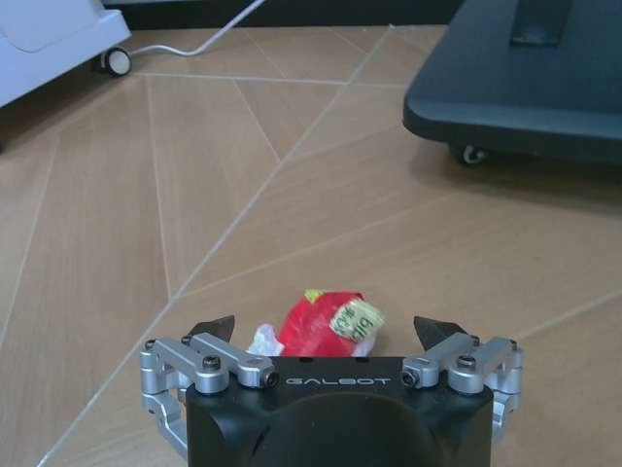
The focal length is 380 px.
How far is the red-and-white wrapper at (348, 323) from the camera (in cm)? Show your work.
Physical span ≈ 6.0 cm
Opposite edges: (283, 323), (384, 323)
Span in the image = 384 - 283 = 101 px
Depth = focal length × physical span / span in the image = 380 × 6.0 / 101 = 22.6 cm
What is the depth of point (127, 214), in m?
0.41
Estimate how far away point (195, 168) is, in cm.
45.2
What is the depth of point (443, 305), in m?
0.27
